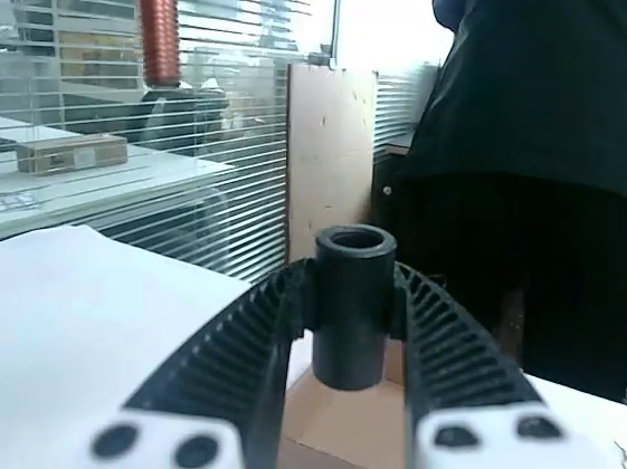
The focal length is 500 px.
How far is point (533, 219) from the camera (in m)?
0.808
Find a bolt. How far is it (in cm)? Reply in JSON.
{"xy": [158, 6], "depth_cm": 12.7}
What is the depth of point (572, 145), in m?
0.721
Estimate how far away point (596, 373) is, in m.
0.833
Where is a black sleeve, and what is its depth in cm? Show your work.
Location: (354, 314)
Opposite edges: (350, 390), (353, 226)
Size in pixels = √((353 − 350)² + (390 − 226)²) = 164 px
Actual size ≈ 4.6 cm
Distance = focal length × actual size ÷ size in pixels = 500 × 4.6 ÷ 164 = 14.0 cm
